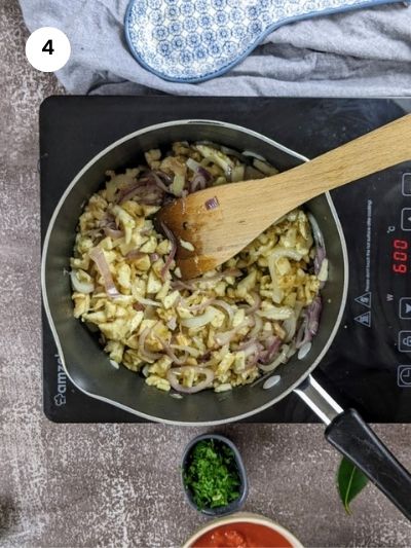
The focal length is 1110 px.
* **distance from the cooked food in pan at 209,304 to the spot at 243,217:** 8 cm
* **depth excess of the chopped green herb at 212,474 over the stainless steel pan rim at 164,419:** 12 cm
* **the green leaf at 349,482 observed depth:** 95 cm
* **the small black bowl at 240,473 observed depth:** 94 cm
* **distance camera to the cooked food in pan:** 85 cm
* **viewer distance to the spot at 131,441:** 98 cm
